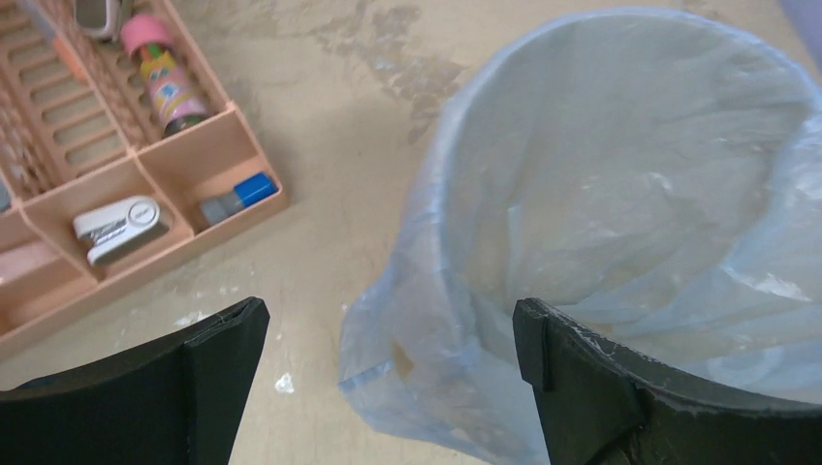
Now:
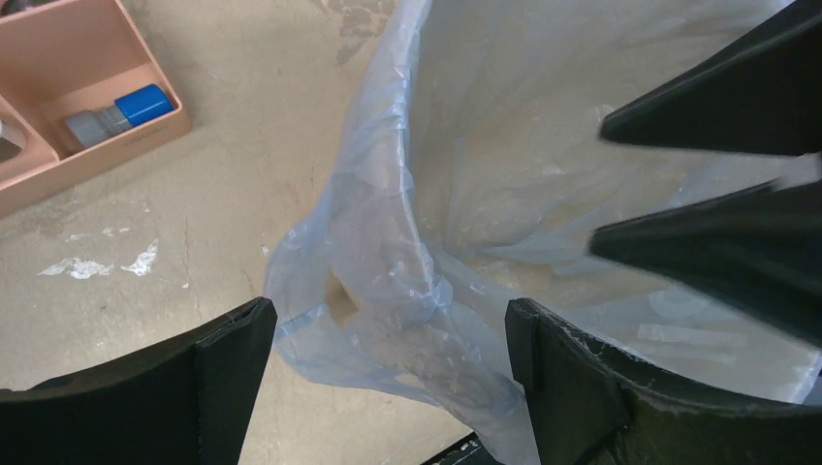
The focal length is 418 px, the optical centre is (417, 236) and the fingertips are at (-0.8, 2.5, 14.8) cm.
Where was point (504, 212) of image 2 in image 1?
[563, 273]
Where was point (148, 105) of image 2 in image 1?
[257, 188]
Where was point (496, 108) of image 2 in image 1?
[546, 179]
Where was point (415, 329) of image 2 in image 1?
[451, 384]
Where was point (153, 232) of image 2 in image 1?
[256, 291]
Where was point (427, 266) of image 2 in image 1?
[457, 331]
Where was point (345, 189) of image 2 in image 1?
[400, 264]
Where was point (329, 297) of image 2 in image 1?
[394, 354]
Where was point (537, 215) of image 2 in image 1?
[596, 275]
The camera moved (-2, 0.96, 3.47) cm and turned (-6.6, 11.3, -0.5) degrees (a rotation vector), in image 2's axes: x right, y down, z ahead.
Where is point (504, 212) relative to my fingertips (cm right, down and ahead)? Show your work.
Same point in image 1: (563, 273)
Lens distortion: small
Corrected for the turn = (563, 273) rotated by (6.6, -11.3, 0.5) degrees = (475, 225)
Shift in x = 475 - 504 = -29 px
Pixels from centre = 475 - 417 = 58 px
Depth = (focal length * move right - pixels from centre * move ahead) / shift = (418 * (-2) - 58 * 3.47) / (-29) = (-836 - 201.26) / (-29) = -1037.26 / (-29) = 35.8 cm
Right of the camera = (x - centre x) * depth / focal length = (504 - 417) * 35.8 / 418 = 7.5 cm
Down from the camera = (y - centre y) * depth / focal length = (212 - 236) * 35.8 / 418 = -2.1 cm
From the fingertips = (right, down, depth) - fingertips = (7.5, -2.1, 35.8) - (-0.8, 2.5, 14.8) = (8.3, -4.6, 21.0) cm
Would the fingertips close on that exact spot? no
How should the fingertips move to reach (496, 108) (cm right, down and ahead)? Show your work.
Same point in image 1: (546, 179)
Lens distortion: small
Corrected for the turn = (546, 179) rotated by (6.6, -11.3, 0.5) degrees = (462, 133)
Shift in x = 462 - 496 = -34 px
Pixels from centre = 462 - 417 = 45 px
Depth = (focal length * move right - pixels from centre * move ahead) / shift = (418 * (-2) - 45 * 3.47) / (-34) = (-836 - 156.15) / (-34) = -992.15 / (-34) = 29.2 cm
Right of the camera = (x - centre x) * depth / focal length = (496 - 417) * 29.2 / 418 = 5.5 cm
Down from the camera = (y - centre y) * depth / focal length = (108 - 236) * 29.2 / 418 = -8.9 cm
From the fingertips = (right, down, depth) - fingertips = (5.5, -8.9, 29.2) - (-0.8, 2.5, 14.8) = (6.3, -11.4, 14.4) cm
Would the fingertips close on that exact spot? no
